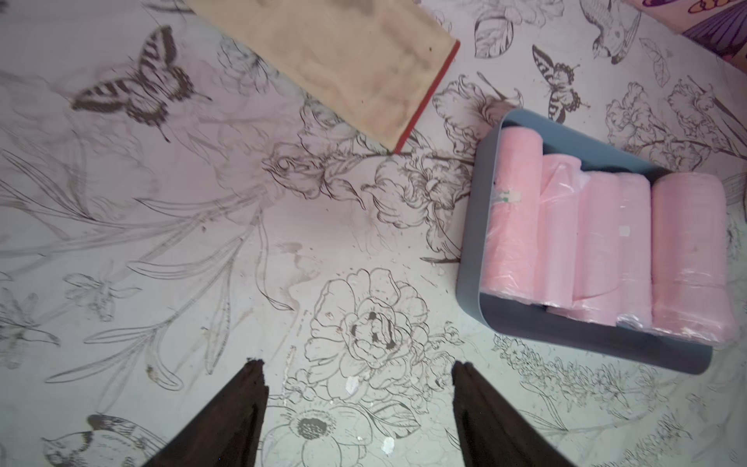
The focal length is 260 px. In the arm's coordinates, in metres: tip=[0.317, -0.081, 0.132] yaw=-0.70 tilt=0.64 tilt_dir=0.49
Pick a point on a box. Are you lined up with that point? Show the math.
Box: at (469, 263)
Going straight down, the gripper lands at: (321, 312)
Gap right in the picture ≈ 0.123 m
Gap up in the picture ≈ 0.037 m
Picture right, in the arm's axes = (cos(yaw), sin(yaw)) = (cos(-0.70), sin(-0.70)) = (0.765, -0.644)
Picture up, in the arm's axes = (-sin(yaw), cos(yaw)) = (0.644, 0.765)
Move = gap right * picture right + gap up * picture up = 0.123 * (0.765, -0.644) + 0.037 * (0.644, 0.765) = (0.118, -0.051) m
New position = tip + move = (0.317, -0.081) + (0.118, -0.051) = (0.435, -0.132) m
Length of the move = sqrt(0.118^2 + (-0.051)^2) = 0.129 m
Lined up (within 0.02 m)? 0.129 >= 0.02, so no
